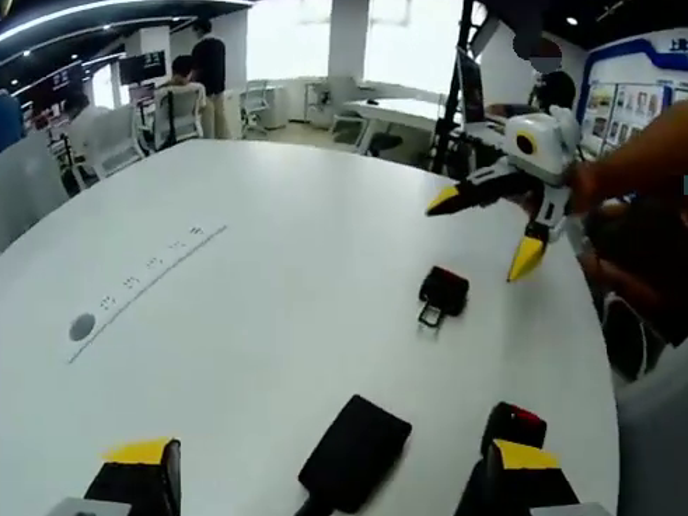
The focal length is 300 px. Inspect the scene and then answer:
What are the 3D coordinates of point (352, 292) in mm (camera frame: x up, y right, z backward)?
(-37, 9, -319)

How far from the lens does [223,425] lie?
7.34 inches

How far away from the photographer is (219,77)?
2356 mm

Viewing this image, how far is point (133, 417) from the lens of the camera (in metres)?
0.175

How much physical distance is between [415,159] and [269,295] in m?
2.262

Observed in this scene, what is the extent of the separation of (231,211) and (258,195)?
66 mm

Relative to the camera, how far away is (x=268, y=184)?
545mm

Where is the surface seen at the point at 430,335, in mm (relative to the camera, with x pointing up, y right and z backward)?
(-75, 87, -277)

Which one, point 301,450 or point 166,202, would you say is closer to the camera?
point 301,450

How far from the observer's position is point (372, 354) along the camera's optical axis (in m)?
0.255

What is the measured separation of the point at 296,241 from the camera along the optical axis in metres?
0.390

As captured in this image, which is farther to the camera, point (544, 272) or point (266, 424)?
point (544, 272)

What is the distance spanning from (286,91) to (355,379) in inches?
170.97

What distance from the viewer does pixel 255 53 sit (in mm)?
3714

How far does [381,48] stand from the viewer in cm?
313.7

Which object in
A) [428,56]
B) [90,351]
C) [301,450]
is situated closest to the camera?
[301,450]

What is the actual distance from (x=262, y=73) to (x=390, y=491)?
4962 mm

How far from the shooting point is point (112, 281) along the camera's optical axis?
30.6cm

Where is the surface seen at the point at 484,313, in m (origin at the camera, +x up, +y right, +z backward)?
(-0.059, 0.161, -0.308)

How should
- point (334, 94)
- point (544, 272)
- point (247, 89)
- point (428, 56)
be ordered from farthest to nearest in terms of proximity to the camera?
1. point (247, 89)
2. point (428, 56)
3. point (334, 94)
4. point (544, 272)

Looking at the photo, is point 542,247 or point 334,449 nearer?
point 334,449

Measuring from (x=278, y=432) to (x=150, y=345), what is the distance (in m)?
0.157

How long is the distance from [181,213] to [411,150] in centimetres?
217.3
